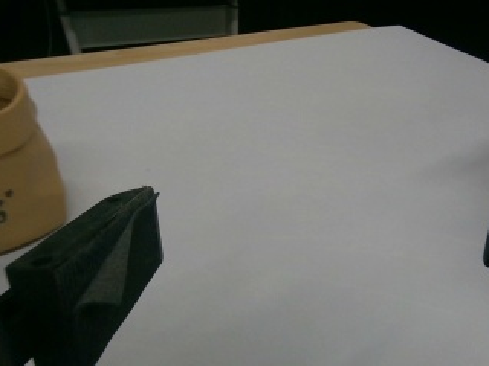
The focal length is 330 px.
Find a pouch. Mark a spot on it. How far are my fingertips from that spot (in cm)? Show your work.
Where the fingertips would meet: at (317, 205), depth ≈ 11.4 cm
Pouch: at (2, 189), depth ≈ 15.6 cm
Forward = object depth - fingertip depth = 15.6 - 11.4 = 4.2 cm
Right of the fingertips ≈ -14.6 cm
Down from the fingertips ≈ -0.4 cm
Distance = √(forward² + right² + down²) = √(4.2² + (-14.6)² + (-0.4)²) = 15.2 cm
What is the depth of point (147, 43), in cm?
155.8
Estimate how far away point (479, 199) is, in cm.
25.7
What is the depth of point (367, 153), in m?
0.288
